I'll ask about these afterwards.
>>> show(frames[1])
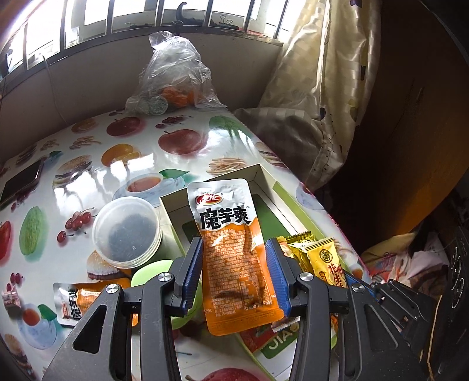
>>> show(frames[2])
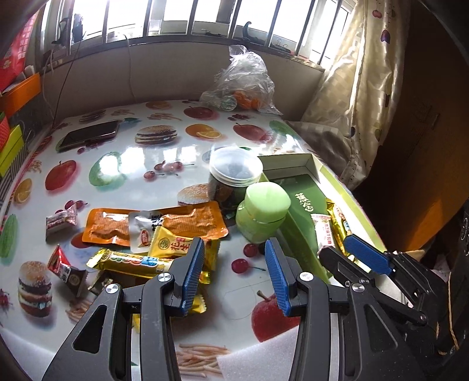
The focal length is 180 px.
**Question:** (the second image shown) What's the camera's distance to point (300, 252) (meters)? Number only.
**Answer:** 0.209

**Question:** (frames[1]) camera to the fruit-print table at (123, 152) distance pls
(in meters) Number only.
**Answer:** 0.273

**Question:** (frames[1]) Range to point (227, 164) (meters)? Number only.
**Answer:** 0.295

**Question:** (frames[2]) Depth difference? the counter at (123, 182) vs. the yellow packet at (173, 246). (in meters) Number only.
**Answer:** 0.067

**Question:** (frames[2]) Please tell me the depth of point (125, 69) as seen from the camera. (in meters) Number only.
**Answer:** 0.376

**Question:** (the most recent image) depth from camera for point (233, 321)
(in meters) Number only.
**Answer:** 0.158

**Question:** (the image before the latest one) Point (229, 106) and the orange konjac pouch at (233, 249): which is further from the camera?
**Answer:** point (229, 106)

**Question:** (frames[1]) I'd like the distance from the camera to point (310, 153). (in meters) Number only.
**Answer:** 0.548

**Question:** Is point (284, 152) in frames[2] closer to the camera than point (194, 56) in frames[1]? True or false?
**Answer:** False.

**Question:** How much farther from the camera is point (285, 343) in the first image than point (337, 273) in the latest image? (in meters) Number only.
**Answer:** 0.031

